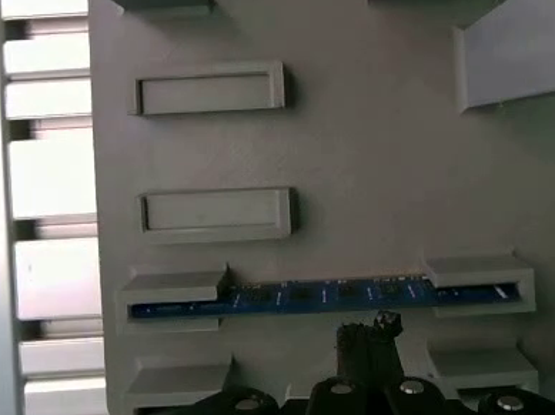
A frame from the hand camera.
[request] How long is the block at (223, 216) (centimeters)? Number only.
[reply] 5.5
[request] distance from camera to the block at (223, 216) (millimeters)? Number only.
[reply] 209
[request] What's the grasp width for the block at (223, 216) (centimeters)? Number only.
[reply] 1.9
